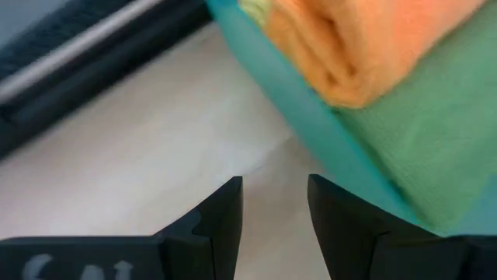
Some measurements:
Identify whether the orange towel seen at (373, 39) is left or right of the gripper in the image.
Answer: Right.
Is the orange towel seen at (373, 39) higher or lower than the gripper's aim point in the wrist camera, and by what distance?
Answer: Up: 60 millimeters.
